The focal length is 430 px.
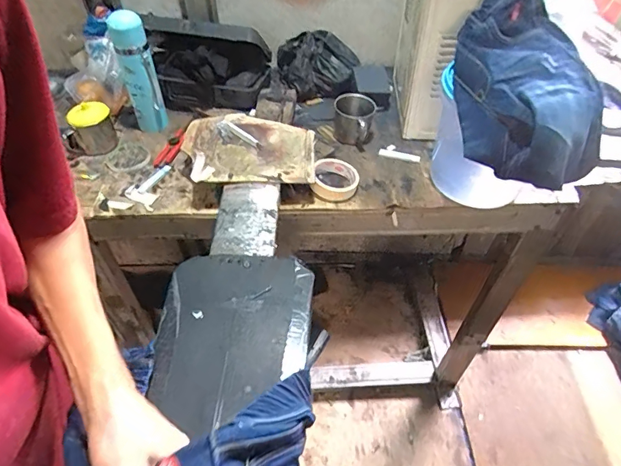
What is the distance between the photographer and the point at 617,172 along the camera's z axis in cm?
159.4

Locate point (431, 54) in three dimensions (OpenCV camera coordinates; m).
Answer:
(0.224, -0.331, 0.793)

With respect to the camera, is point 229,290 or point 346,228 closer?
point 229,290

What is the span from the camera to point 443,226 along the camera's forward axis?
2.787ft

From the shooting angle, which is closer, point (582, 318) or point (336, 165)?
point (336, 165)

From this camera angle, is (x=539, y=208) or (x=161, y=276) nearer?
(x=539, y=208)

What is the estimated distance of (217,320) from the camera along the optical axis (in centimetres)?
55.7

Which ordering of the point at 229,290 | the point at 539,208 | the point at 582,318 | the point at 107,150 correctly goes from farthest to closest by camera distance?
the point at 582,318, the point at 107,150, the point at 539,208, the point at 229,290

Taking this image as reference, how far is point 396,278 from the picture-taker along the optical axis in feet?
5.370

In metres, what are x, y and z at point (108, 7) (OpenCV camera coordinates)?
(-0.464, -0.518, 0.985)

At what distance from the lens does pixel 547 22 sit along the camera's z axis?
2.102ft

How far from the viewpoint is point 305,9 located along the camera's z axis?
1074 millimetres

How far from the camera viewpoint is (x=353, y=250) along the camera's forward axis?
1.713 metres

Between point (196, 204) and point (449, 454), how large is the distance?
1.090 meters

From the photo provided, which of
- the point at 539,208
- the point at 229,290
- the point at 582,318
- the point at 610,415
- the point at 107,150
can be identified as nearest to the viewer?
the point at 229,290

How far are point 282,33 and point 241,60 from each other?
0.814 ft

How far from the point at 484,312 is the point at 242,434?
0.927m

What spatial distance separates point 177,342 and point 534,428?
1269mm

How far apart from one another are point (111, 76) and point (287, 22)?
1.462 ft

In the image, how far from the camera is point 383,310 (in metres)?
1.599

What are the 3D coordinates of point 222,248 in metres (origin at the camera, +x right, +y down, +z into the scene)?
(-0.132, 0.023, 0.648)

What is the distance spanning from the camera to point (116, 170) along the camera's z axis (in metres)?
0.844

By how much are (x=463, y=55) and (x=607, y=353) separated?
1356 mm
